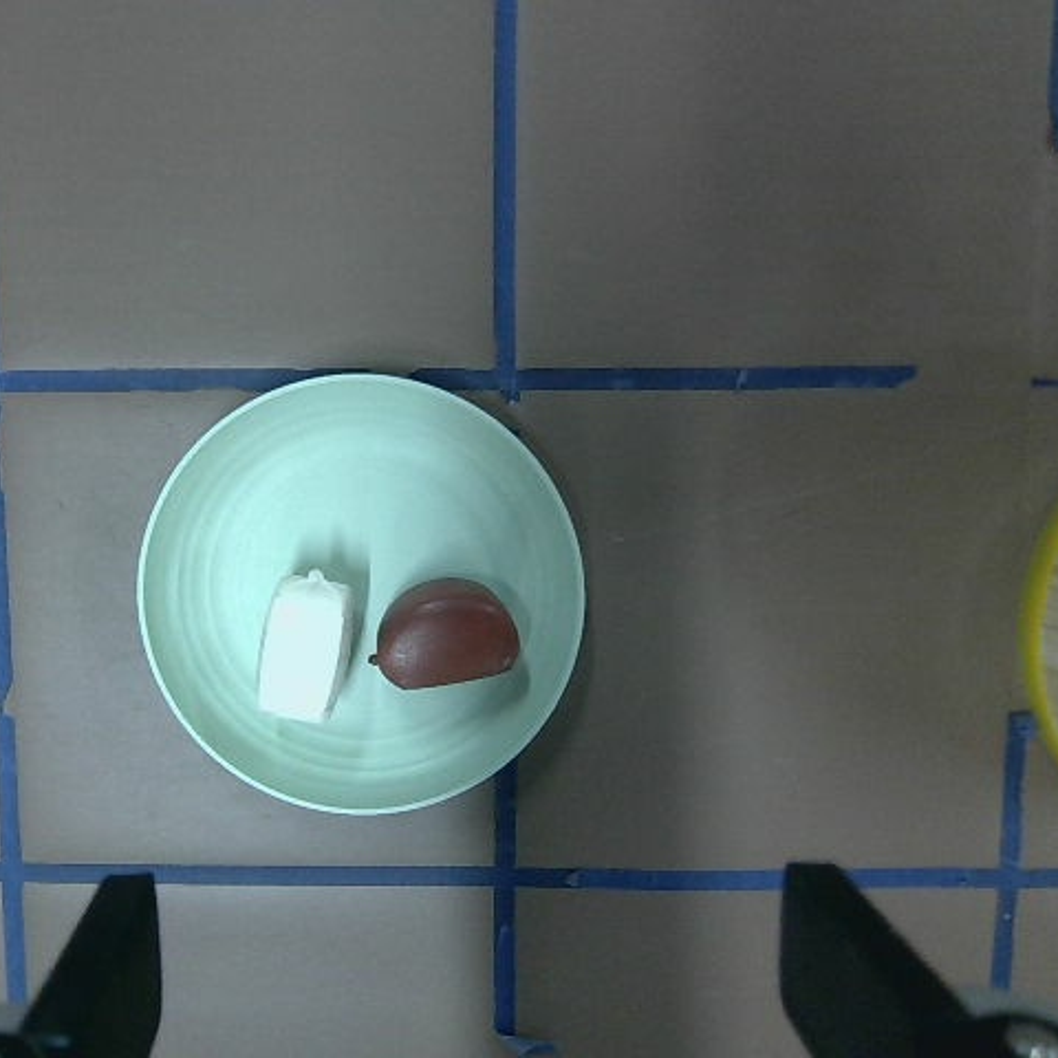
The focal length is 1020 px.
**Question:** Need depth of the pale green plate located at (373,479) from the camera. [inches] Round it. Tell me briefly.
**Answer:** Looking through the camera, the pale green plate located at (373,479) is about 19 inches away.

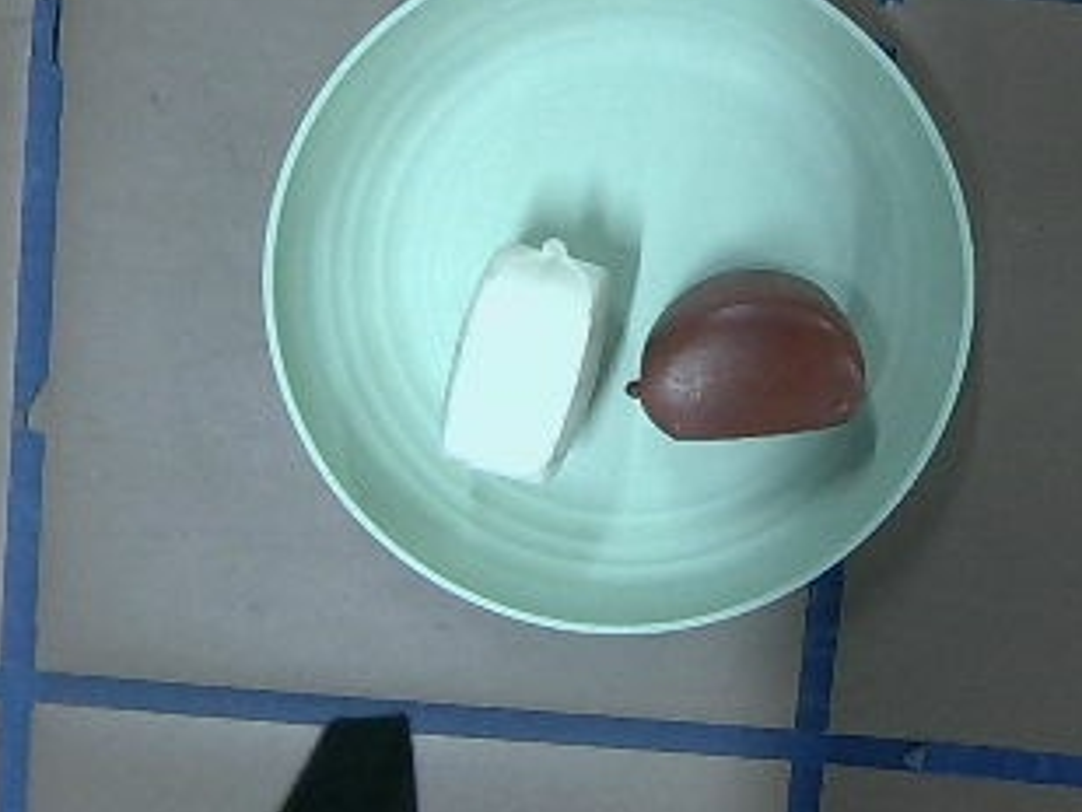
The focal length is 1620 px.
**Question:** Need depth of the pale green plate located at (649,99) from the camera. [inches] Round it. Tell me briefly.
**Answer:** Looking through the camera, the pale green plate located at (649,99) is about 19 inches away.

